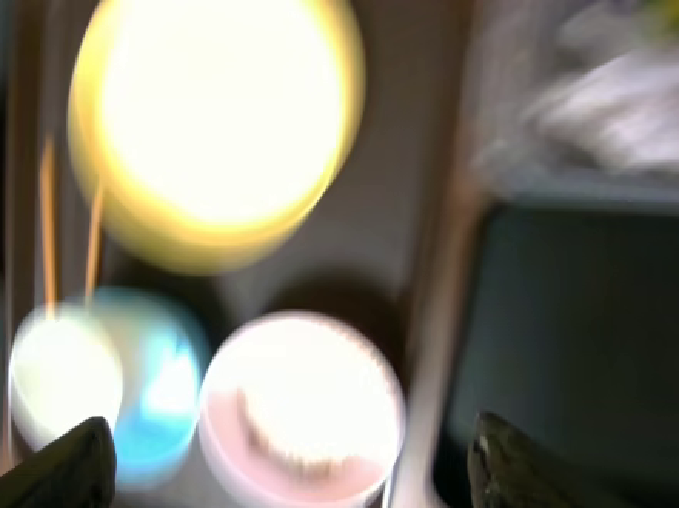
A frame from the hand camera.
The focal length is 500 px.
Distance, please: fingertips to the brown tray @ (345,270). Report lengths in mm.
228 millimeters
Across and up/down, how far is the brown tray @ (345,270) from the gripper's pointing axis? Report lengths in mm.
right 39 millimeters, down 57 millimeters
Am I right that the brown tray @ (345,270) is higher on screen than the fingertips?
yes
